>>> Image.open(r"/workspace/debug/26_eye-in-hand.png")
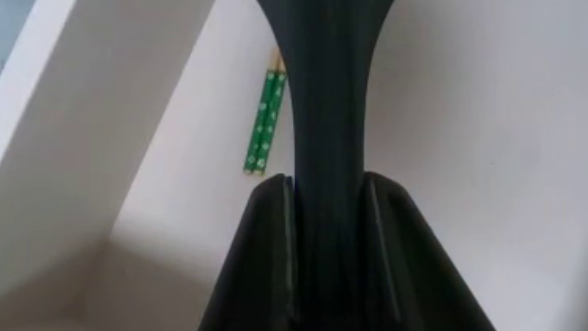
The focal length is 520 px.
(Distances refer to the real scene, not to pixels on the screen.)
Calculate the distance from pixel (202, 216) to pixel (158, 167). 4.9 cm
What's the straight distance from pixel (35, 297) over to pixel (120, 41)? 16.4 cm
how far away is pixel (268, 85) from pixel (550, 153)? 19.6 cm
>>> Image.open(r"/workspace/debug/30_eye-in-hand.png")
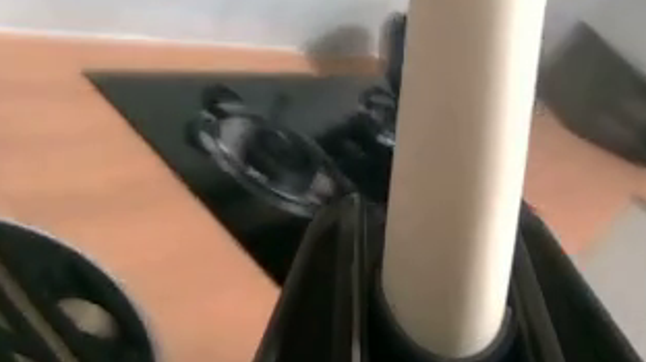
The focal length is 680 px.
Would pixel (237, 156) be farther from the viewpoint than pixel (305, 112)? no
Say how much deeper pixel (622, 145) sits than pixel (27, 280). 123.1 cm
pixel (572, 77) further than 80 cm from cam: yes
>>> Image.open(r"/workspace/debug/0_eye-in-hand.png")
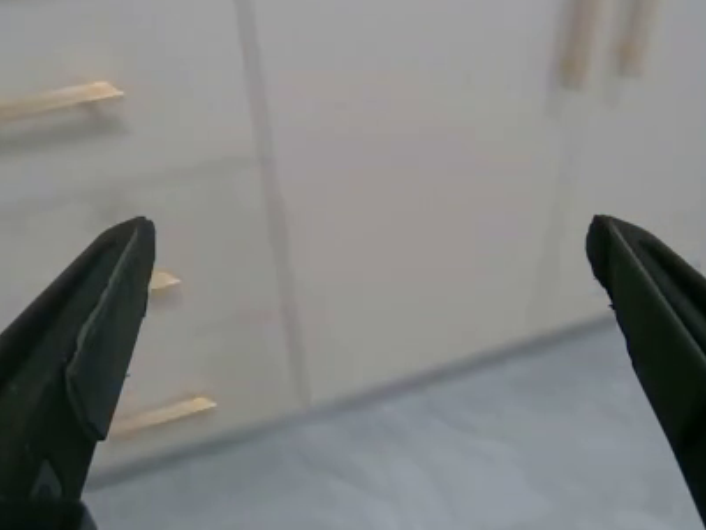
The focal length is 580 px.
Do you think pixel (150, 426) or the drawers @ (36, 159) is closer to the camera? the drawers @ (36, 159)
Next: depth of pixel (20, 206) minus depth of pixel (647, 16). -12.4 cm
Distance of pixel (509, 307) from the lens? 101.6 cm
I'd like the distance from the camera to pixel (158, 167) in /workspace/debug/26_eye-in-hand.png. 37.4 cm
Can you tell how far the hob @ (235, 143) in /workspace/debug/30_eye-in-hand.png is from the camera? 84.2 cm
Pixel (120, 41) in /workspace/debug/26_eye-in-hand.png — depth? 29.8 cm
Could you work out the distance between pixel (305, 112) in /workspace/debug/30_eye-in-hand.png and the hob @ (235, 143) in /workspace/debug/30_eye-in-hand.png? 16.9 cm
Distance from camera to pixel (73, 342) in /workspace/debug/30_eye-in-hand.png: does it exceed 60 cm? no
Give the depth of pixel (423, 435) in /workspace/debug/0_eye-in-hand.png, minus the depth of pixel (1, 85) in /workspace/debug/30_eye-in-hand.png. 29.0 cm
